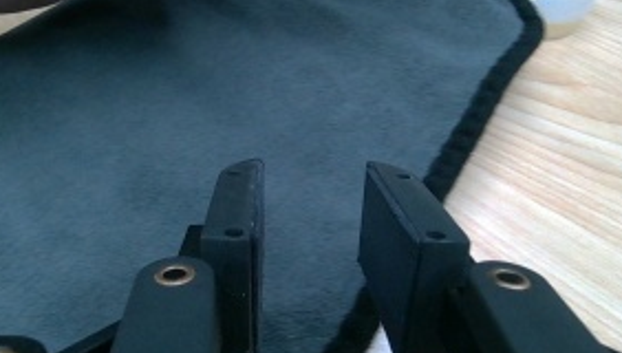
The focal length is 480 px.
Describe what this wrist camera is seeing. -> Two dark gripper fingers reach in from the bottom of the view, held apart with nothing between them. Beyond them, a dark blue-grey cloth with a black edge lies on a light surface with a wood-grain look. A small part of a pale, whitish object shows at the top right.
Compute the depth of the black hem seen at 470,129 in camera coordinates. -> 187 mm
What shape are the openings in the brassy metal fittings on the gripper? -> They are round.
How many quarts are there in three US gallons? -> There are 12 quarts in three US gallons.
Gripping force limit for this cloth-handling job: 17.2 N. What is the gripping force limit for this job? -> 17.2 N
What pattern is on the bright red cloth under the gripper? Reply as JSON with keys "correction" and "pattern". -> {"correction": "The cloth is dark blue-grey, not bright red", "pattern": "none, it looks plain"}
